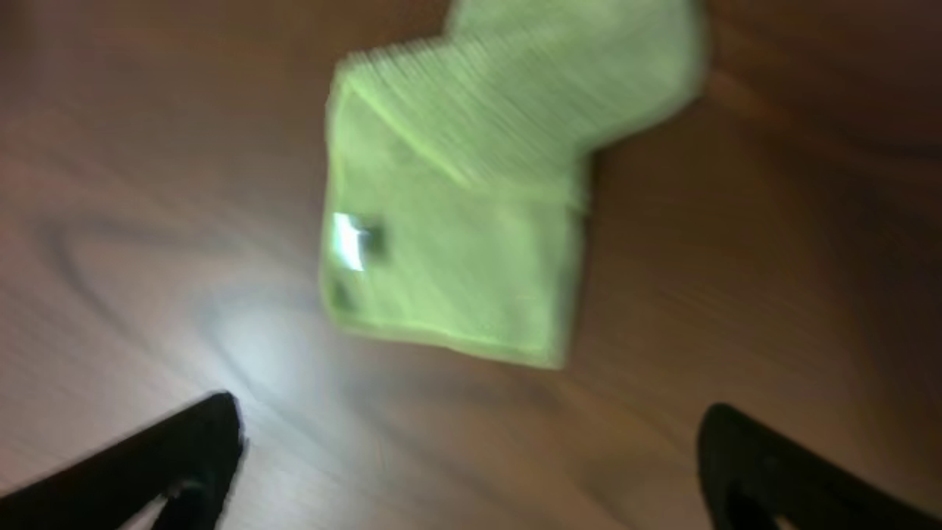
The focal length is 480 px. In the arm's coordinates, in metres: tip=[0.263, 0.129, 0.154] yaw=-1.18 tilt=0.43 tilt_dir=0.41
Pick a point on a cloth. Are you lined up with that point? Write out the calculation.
Cloth: pixel (473, 112)
Where the gripper would land: (470, 328)
Offset right in the image ≈ 0.000 m
Offset up in the image ≈ 0.117 m
Image right, in the arm's axes = (cos(yaw), sin(yaw)) = (cos(-1.18), sin(-1.18)) = (0.381, -0.925)
Image up, in the arm's axes = (-sin(yaw), cos(yaw)) = (0.925, 0.381)
Move = offset right × image right + offset up × image up = 0.000 × (0.381, -0.925) + 0.117 × (0.925, 0.381) = (0.108, 0.045) m
Goal = tip + move = (0.263, 0.129) + (0.108, 0.045) = (0.371, 0.174) m
Length of the move = √(0.108² + 0.045²) = 0.117 m
Lined up (within 0.02 m)? 0.117 ≥ 0.02, so no
